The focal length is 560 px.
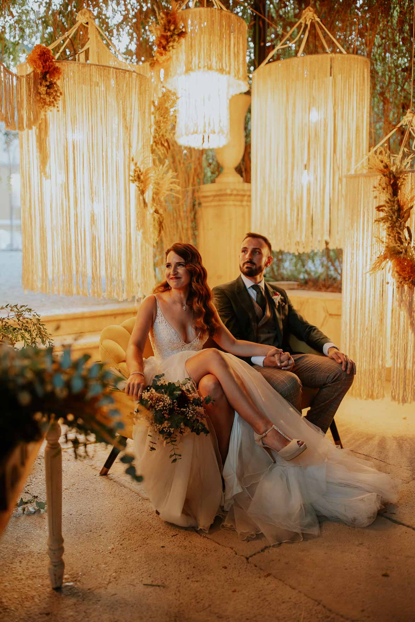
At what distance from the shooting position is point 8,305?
256 centimetres

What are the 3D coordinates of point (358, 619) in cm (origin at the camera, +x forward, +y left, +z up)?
(166, -45, -91)

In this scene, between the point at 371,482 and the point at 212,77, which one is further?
the point at 212,77

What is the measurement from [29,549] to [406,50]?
4.35 metres

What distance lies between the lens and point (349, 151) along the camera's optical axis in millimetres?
3268

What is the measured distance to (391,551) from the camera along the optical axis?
2.04 m

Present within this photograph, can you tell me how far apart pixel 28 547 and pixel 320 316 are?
2975 millimetres

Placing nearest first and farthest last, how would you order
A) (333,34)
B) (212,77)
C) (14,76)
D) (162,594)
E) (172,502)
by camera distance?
1. (162,594)
2. (172,502)
3. (14,76)
4. (212,77)
5. (333,34)

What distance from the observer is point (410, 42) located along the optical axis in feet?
14.4

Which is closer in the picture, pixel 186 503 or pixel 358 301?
pixel 186 503

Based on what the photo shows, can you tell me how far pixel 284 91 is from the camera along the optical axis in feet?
10.8

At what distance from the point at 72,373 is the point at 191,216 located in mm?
3434

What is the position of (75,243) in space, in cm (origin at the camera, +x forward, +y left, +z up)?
(285, 67, 34)

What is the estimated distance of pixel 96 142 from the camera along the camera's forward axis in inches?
111

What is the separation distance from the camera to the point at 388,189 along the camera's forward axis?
304 cm

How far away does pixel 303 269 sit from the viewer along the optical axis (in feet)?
16.8

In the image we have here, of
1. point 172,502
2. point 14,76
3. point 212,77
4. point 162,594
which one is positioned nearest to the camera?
point 162,594

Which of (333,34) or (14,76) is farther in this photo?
(333,34)

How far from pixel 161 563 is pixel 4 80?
217 cm

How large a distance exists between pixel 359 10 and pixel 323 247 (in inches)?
92.3

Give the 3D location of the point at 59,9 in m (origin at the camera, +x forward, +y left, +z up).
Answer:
(3.87, 1.02, 2.07)

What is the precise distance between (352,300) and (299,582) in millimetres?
1864

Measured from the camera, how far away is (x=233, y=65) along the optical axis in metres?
3.22
